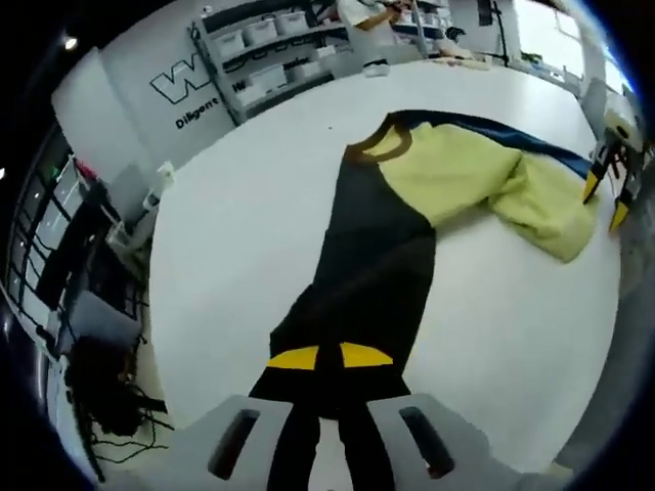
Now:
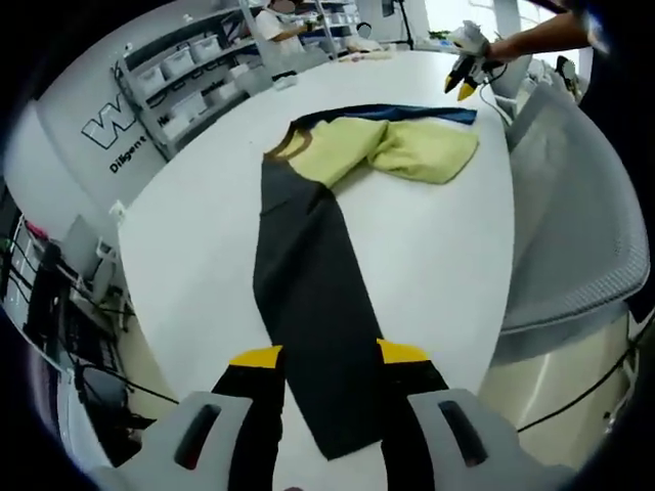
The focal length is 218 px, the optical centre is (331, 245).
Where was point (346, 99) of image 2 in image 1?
[447, 104]
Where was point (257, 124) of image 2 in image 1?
[341, 108]
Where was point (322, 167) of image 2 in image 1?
[429, 191]
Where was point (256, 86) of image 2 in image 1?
[342, 70]
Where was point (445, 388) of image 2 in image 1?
on the gripper
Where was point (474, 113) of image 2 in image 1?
[587, 164]
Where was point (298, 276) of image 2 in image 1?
hidden
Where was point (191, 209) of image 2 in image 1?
[242, 194]
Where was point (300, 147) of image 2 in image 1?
[395, 150]
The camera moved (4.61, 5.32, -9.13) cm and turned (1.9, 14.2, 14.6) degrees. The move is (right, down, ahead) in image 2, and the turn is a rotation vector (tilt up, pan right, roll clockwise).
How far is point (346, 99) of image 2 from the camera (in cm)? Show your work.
Match in image 1: (447, 104)
Lens distortion: too large to triangulate
Estimated depth ≈ 54.6 cm
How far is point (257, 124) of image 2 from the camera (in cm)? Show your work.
Match in image 1: (341, 108)
Lens distortion: too large to triangulate
Estimated depth ≈ 60.5 cm
